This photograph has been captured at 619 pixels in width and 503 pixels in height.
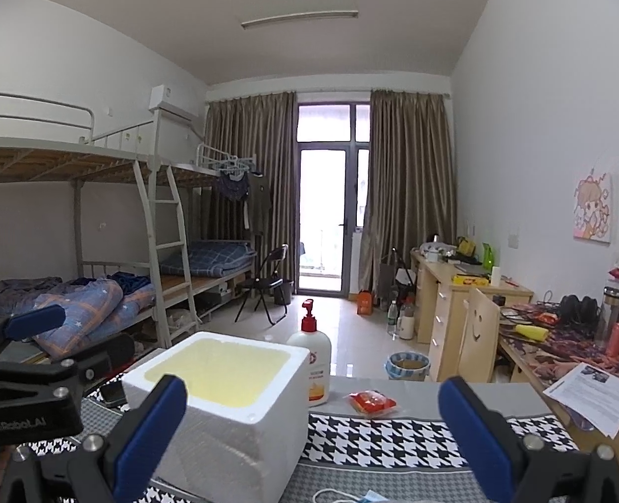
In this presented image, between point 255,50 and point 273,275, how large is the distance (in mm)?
2771

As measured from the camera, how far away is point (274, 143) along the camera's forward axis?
3.784 metres

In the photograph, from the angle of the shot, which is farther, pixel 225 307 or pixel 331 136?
pixel 331 136

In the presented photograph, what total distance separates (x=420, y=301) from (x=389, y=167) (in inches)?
69.78

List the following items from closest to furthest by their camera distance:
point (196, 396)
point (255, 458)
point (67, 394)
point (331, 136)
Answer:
point (67, 394)
point (255, 458)
point (196, 396)
point (331, 136)

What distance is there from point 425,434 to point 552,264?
4.703 feet

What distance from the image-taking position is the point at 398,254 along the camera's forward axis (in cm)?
337.9

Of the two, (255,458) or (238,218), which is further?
(238,218)

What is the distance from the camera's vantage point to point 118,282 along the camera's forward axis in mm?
1751

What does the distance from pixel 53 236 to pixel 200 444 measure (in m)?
2.601

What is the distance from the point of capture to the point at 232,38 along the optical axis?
2.763 meters

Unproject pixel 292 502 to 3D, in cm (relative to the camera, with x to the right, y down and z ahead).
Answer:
(-2.2, 30.0, 27.4)

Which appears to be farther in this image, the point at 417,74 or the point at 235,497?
the point at 417,74

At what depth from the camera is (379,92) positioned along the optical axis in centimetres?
346.3

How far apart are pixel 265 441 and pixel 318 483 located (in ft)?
0.512

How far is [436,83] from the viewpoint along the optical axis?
10.937ft

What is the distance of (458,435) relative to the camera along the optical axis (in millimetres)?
81

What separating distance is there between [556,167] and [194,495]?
193.4 cm

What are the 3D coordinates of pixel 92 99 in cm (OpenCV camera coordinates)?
(-202.4, -152.2, 206.3)

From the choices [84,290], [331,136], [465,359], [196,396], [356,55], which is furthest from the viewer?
[331,136]

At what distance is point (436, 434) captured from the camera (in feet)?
1.303

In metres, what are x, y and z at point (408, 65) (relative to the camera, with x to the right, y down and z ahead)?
(1.240, -2.438, 3.238)

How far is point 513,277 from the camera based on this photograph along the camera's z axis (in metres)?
1.768
